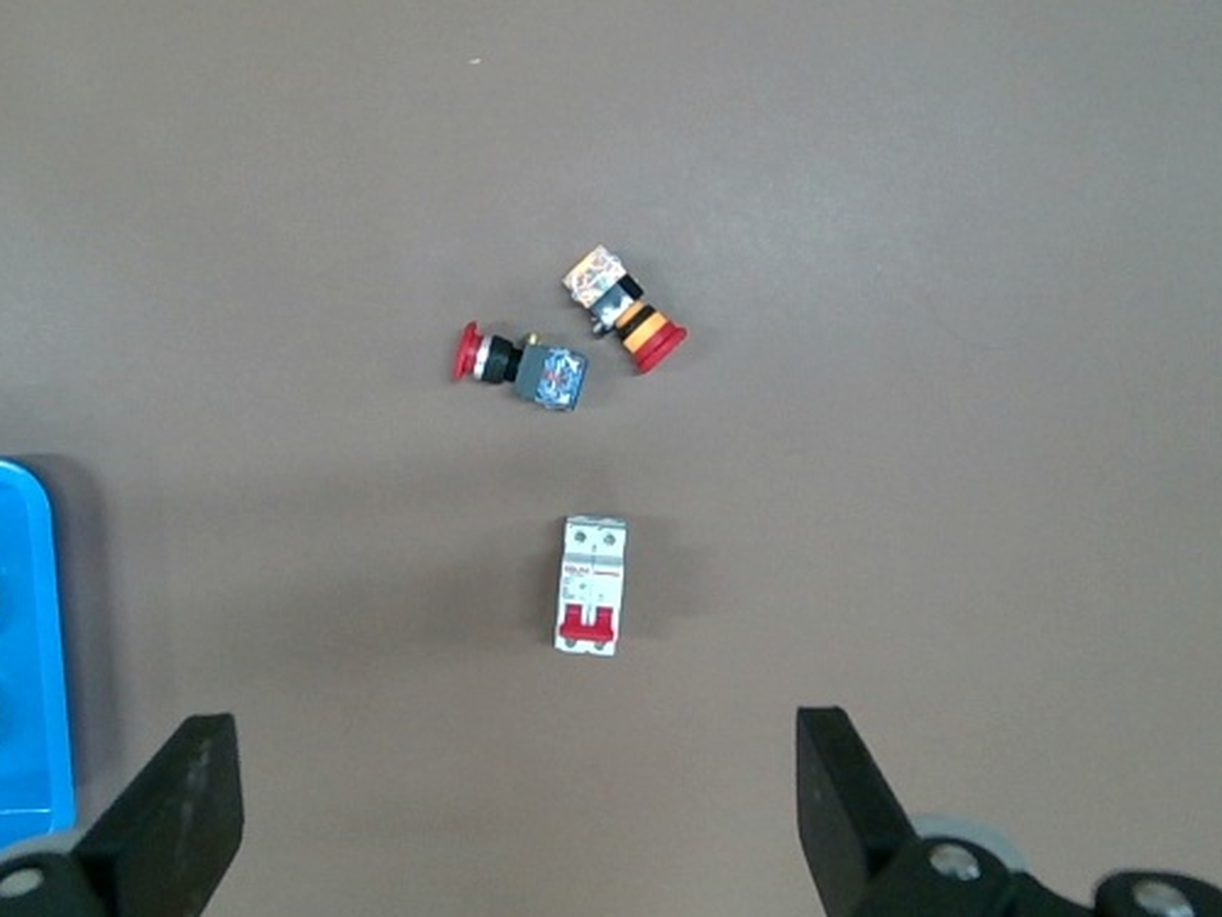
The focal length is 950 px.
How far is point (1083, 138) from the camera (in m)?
0.577
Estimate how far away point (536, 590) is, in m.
0.605
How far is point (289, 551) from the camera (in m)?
0.608
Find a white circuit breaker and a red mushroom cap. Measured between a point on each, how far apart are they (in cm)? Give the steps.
White circuit breaker: at (592, 585), depth ≈ 53.9 cm
Red mushroom cap: at (470, 353), depth ≈ 56.9 cm
Offset in the image plane ≈ 15.2 cm
Depth offset = 56.9 - 53.9 = 3.0 cm
Distance = sqrt(offset in the image plane^2 + depth offset^2) = sqrt(15.2^2 + 3.0^2) = 15.5 cm
